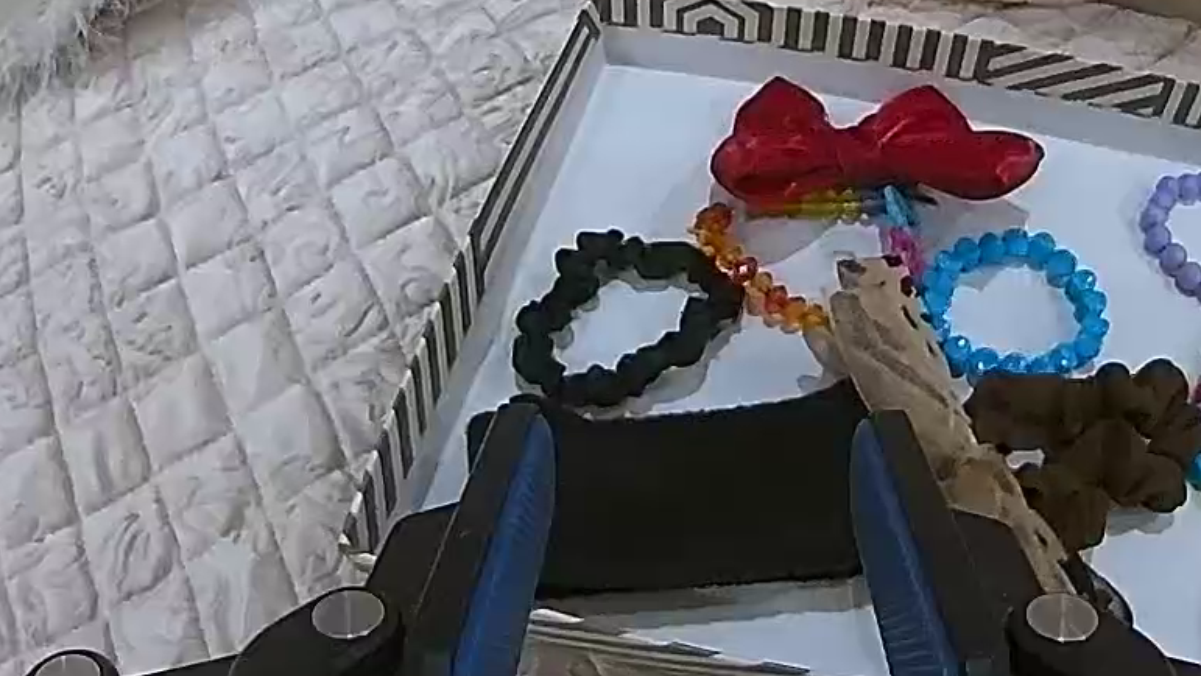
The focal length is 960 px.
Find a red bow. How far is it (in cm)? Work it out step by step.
Position in the image: (782, 151)
Edge pixels: (721, 145), (1015, 133)
Span in the image = sqrt((1015 - 721)^2 + (145 - 133)^2) = 294 px
Physical span: about 9.8 cm
Distance from the camera = focal length * physical span / span in the image = 960 * 9.8 / 294 = 32.0 cm
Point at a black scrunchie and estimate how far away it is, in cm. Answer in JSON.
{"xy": [592, 256], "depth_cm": 29.8}
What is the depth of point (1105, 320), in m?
0.28
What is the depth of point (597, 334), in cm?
29.1
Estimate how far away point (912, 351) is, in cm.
25.3
